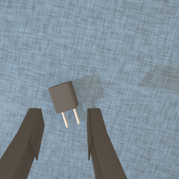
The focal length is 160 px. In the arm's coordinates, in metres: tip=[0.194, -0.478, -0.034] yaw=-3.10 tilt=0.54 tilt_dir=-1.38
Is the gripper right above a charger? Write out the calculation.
Charger: at (64, 99)
Where the gripper would land: (72, 104)
Offset right in the picture ≈ -0.007 m
Offset up in the picture ≈ 0.004 m
Picture right, in the arm's axes = (cos(yaw), sin(yaw)) = (cos(-3.10), sin(-3.10)) = (-0.999, -0.042)
Picture up, in the arm's axes = (-sin(yaw), cos(yaw)) = (0.042, -0.999)
Move = offset right × picture right + offset up × picture up = -0.007 × (-0.999, -0.042) + 0.004 × (0.042, -0.999) = (0.007, -0.004) m
Target = tip + move = (0.194, -0.478) + (0.007, -0.004) = (0.201, -0.482) m
Length of the move = √(0.007² + (-0.004)²) = 0.008 m
Lined up (within 0.02 m)? 0.008 < 0.02, so yes
